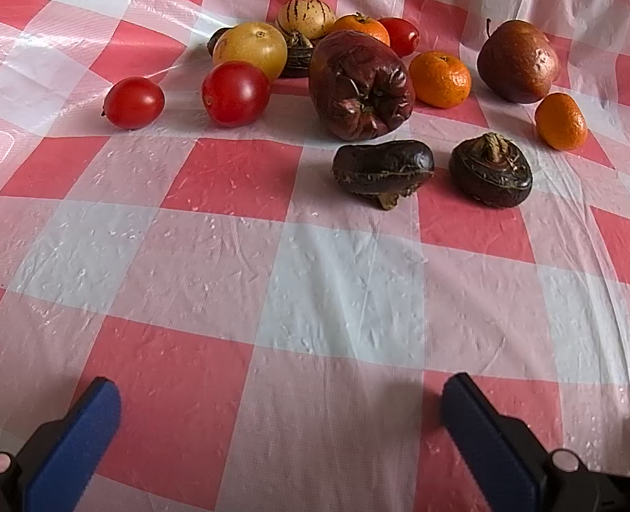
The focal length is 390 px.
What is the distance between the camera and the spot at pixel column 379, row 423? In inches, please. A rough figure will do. approx. 4 inches
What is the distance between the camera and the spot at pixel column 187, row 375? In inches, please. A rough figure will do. approx. 4 inches
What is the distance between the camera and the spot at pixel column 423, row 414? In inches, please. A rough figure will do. approx. 4 inches
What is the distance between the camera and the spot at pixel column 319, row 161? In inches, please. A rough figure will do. approx. 7 inches
